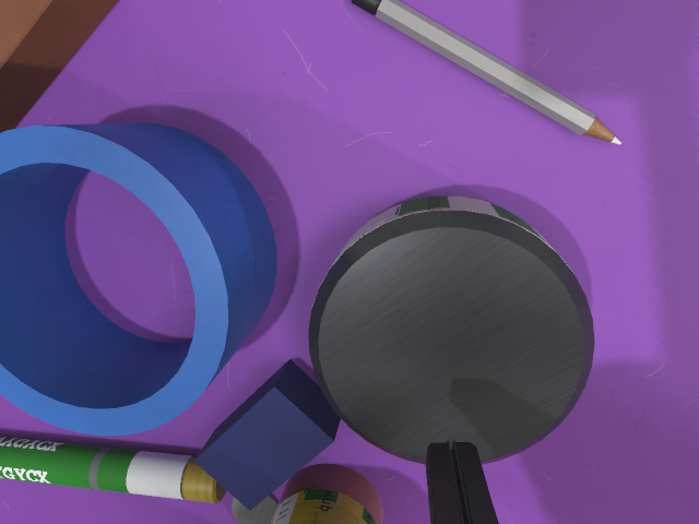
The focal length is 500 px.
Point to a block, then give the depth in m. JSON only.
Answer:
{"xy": [270, 436], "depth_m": 0.183}

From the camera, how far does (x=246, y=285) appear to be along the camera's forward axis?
0.506ft

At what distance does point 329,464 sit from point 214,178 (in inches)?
4.94

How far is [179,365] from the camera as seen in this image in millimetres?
173

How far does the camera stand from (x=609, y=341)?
0.577ft

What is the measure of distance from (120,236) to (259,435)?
9.2 cm

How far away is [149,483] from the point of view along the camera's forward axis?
0.667 ft

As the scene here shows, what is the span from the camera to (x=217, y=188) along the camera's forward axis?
0.504ft

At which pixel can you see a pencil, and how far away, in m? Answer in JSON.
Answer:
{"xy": [487, 67], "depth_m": 0.151}

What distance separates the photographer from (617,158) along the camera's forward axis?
0.522 ft

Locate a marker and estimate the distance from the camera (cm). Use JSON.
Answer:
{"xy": [107, 469], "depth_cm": 20.7}

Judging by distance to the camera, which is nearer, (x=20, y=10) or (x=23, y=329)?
(x=20, y=10)

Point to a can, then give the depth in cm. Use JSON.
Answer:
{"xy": [450, 331], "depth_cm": 14.6}

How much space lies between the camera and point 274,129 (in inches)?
6.79

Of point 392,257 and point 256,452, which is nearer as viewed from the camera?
point 392,257

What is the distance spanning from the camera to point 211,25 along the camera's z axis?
0.544ft

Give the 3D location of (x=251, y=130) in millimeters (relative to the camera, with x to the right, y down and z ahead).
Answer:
(-34, -45, 174)

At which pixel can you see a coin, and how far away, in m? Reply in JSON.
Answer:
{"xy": [258, 513], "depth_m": 0.218}

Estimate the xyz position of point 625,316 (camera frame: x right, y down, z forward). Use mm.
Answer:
(95, 19, 173)

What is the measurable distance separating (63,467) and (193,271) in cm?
13.3

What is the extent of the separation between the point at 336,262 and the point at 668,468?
14.9 centimetres

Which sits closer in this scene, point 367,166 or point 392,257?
point 392,257
